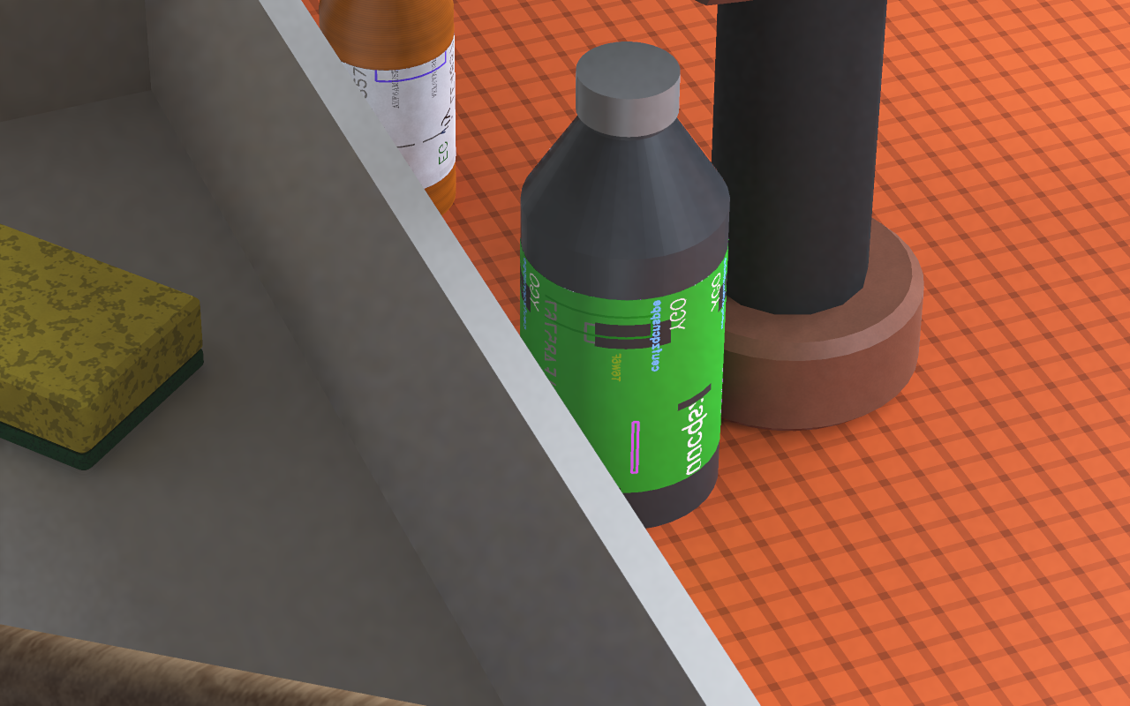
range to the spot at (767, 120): 1128 millimeters
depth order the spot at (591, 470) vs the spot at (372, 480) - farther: the spot at (372, 480)
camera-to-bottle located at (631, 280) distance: 1083 millimeters
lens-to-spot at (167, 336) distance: 1172 millimeters
